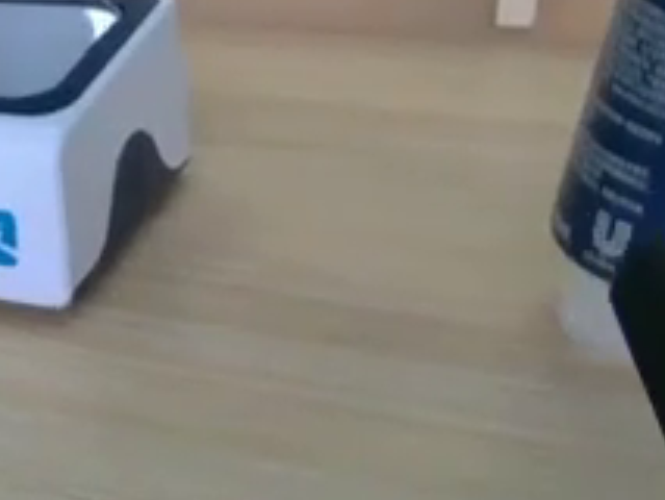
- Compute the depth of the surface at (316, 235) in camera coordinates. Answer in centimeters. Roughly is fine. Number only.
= 34
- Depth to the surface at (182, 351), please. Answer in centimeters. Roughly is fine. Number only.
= 28
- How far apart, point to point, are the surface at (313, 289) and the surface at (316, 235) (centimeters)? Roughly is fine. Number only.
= 3
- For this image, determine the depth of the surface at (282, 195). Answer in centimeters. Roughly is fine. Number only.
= 37
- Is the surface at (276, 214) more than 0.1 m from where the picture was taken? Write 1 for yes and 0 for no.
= 1
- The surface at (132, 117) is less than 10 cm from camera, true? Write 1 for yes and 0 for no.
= 0
